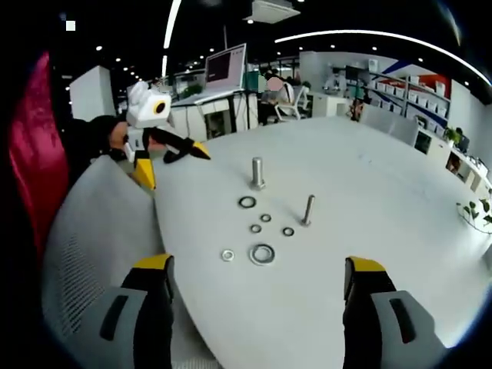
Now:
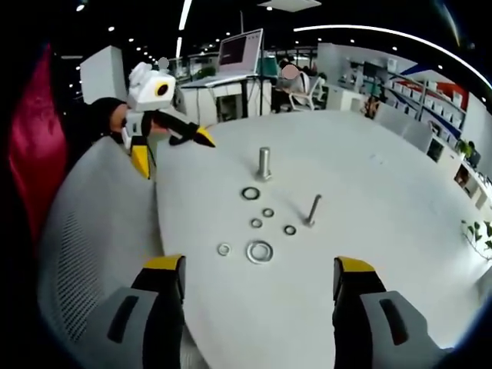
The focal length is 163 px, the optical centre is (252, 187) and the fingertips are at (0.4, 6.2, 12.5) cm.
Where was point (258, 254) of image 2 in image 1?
[261, 257]
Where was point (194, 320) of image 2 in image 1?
[203, 325]
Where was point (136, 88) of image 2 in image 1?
[136, 106]
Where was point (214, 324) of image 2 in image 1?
[224, 326]
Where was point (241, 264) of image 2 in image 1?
[245, 267]
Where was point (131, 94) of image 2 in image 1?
[131, 112]
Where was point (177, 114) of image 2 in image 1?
[173, 131]
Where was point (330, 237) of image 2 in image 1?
[328, 235]
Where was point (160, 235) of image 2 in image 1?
[164, 248]
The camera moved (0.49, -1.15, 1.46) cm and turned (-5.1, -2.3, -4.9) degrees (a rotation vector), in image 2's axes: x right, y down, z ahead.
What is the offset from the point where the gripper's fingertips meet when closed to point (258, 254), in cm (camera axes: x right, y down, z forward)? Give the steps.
Match in image 1: (261, 257)
Lens distortion: small
With the camera's turn undone = (261, 257) rotated by (5.1, 2.3, 4.9) degrees = (262, 241)
Parallax in y = 241 − 254 = -13 px
Pixels from centre = 241 − 187 = 54 px
Depth = (focal length × move down − pixels from centre × move ahead) ÷ parallax = (163 × (-1.15) − 54 × 1.46) ÷ (-13) = (-187.45 − 78.84) ÷ (-13) = -266.29 ÷ (-13) = 20.5 cm
Right of the camera ≈ 0.8 cm
Down from the camera ≈ 9.0 cm
From the fingertips = (right, down, depth) − fingertips = (0.8, 9.0, 20.5) − (0.4, 6.2, 12.5) = (0.4, 2.8, 8.0) cm
Is that point where the fingertips would close? no
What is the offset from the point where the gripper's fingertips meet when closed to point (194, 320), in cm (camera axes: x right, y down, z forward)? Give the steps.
Match in image 1: (203, 325)
Lens distortion: too large to triangulate
Depth ≈ 13.4 cm
Right of the camera ≈ -6.8 cm
Down from the camera ≈ 15.6 cm
From the fingertips = (right, down, depth) − fingertips = (-6.8, 15.6, 13.4) − (0.4, 6.2, 12.5) = (-7.2, 9.4, 0.9) cm
Is that point where the fingertips would close? no
